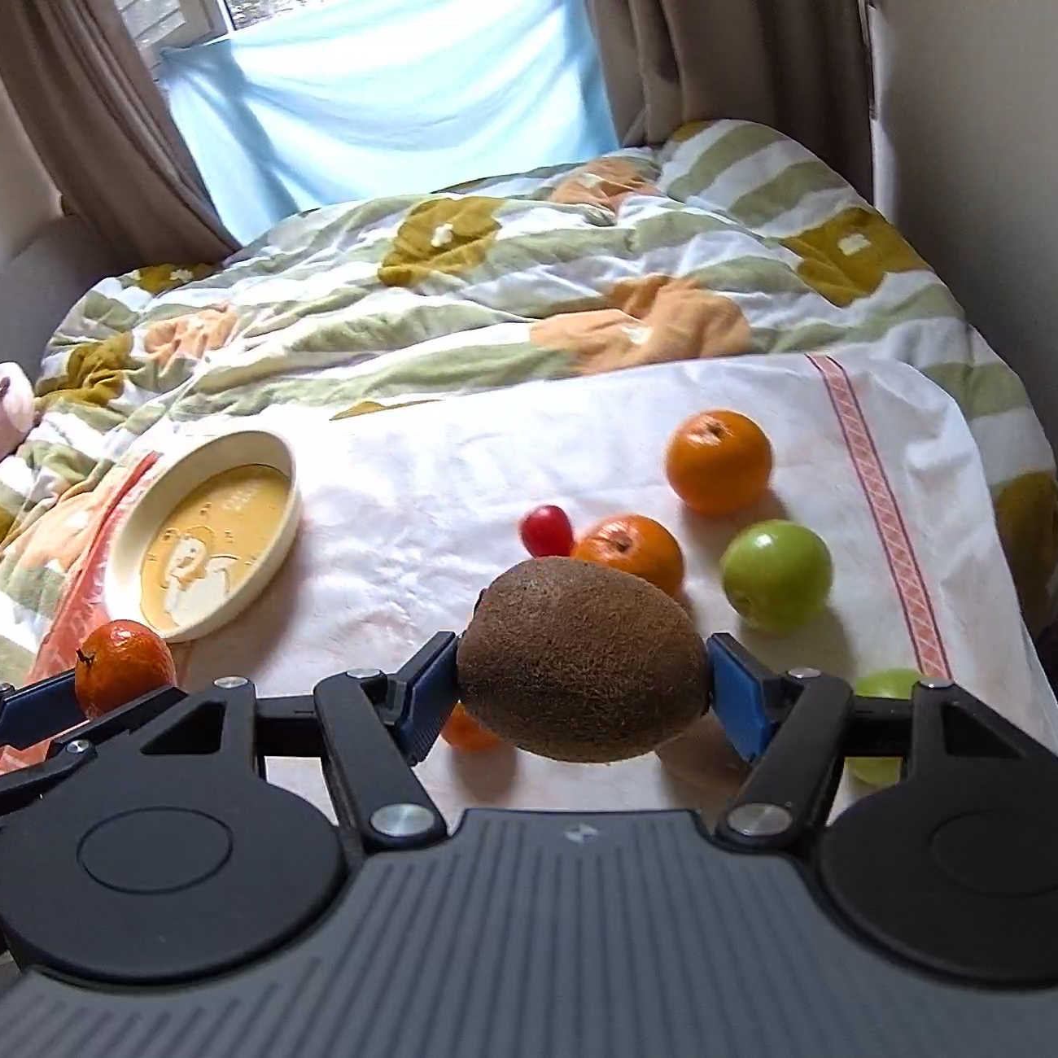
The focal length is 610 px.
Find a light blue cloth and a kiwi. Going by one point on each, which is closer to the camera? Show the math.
Light blue cloth: at (346, 101), depth ≈ 124.7 cm
Kiwi: at (576, 659), depth ≈ 11.6 cm
Compare the depths: 11.6 < 124.7
Closer: kiwi
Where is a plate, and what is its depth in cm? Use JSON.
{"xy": [196, 548], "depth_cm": 41.0}
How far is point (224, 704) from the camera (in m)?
0.080
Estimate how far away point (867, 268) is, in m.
0.736
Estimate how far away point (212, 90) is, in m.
1.148
